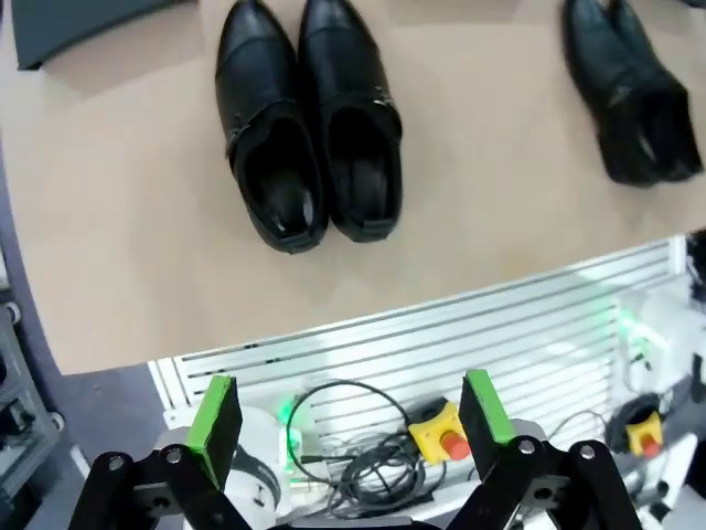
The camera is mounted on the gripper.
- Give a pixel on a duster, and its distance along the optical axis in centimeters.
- Not found.
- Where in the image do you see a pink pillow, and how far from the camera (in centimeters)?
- Not visible.
